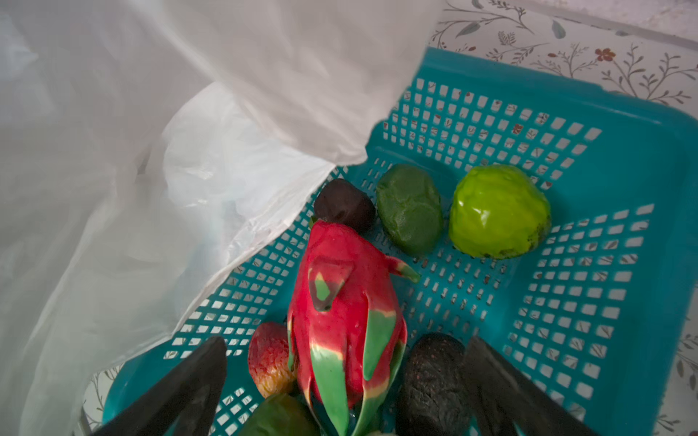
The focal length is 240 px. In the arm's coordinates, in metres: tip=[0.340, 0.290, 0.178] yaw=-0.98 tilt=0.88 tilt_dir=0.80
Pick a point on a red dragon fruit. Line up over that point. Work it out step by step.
Red dragon fruit: pixel (344, 302)
Spot straight below the gripper: (370, 338)
Error right in the picture ≈ -0.015 m
Error up in the picture ≈ 0.021 m
Picture right, in the arm's axes = (cos(yaw), sin(yaw)) = (cos(-0.98), sin(-0.98)) = (0.557, -0.830)
Picture up, in the arm's axes = (-sin(yaw), cos(yaw)) = (0.830, 0.557)
Move = error right × picture right + error up × picture up = -0.015 × (0.557, -0.830) + 0.021 × (0.830, 0.557) = (0.009, 0.024) m
Goal = tip + move = (0.340, 0.290) + (0.009, 0.024) = (0.349, 0.314) m
Length of the move = √(0.009² + 0.024²) = 0.026 m
Already lined up (within 0.02 m)? 0.026 ≥ 0.02, so no
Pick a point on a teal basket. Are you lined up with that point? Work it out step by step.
Teal basket: pixel (566, 132)
Spot straight below the gripper: (370, 338)
Error right in the picture ≈ 0.148 m
Error up in the picture ≈ 0.125 m
Picture right, in the arm's axes = (cos(yaw), sin(yaw)) = (cos(-0.98), sin(-0.98)) = (0.557, -0.830)
Picture up, in the arm's axes = (-sin(yaw), cos(yaw)) = (0.830, 0.557)
Move = error right × picture right + error up × picture up = 0.148 × (0.557, -0.830) + 0.125 × (0.830, 0.557) = (0.186, -0.053) m
Goal = tip + move = (0.340, 0.290) + (0.186, -0.053) = (0.526, 0.237) m
Length of the move = √(0.186² + (-0.053)²) = 0.193 m
Lined up (within 0.02 m)? 0.193 ≥ 0.02, so no
